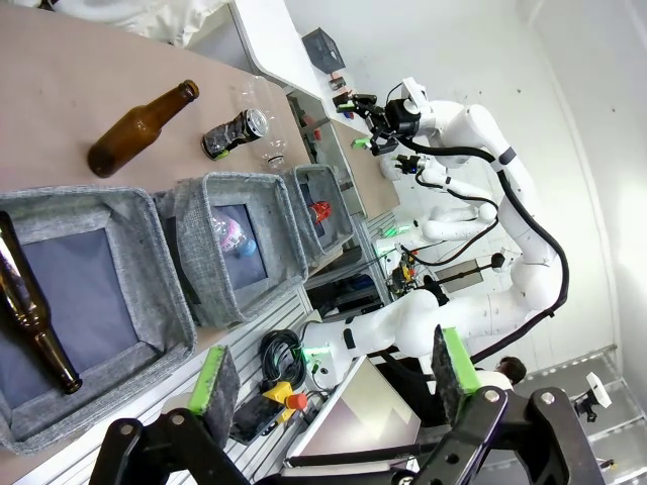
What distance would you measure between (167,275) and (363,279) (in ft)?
7.072

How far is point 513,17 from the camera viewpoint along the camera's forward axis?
2586 mm

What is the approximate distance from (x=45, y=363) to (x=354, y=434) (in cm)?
90.0

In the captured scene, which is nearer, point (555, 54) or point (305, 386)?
point (305, 386)

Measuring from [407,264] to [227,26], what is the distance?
5.654ft

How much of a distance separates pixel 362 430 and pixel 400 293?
1.302 metres

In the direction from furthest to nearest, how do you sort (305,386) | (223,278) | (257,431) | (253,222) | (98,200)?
(305,386) → (253,222) → (257,431) → (223,278) → (98,200)

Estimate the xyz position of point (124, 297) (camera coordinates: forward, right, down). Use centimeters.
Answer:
(42.4, -25.8, 6.4)

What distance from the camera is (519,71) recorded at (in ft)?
9.050

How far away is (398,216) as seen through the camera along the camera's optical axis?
3517mm

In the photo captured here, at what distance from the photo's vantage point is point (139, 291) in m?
0.441

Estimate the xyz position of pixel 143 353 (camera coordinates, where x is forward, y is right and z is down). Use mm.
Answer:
(416, -231, 134)

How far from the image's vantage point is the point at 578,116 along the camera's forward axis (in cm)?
250.1

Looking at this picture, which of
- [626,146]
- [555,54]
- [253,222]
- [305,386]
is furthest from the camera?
[555,54]

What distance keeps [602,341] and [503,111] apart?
8.693 ft

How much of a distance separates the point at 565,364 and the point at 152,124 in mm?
4340

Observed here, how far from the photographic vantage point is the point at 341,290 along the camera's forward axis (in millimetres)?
2592

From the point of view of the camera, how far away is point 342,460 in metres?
0.616

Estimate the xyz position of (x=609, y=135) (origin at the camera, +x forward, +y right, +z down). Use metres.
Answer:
(2.104, 2.192, -0.867)

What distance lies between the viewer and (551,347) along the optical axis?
3322 millimetres

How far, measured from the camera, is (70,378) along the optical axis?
0.296 m

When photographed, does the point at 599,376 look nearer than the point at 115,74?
No

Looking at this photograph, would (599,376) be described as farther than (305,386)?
Yes
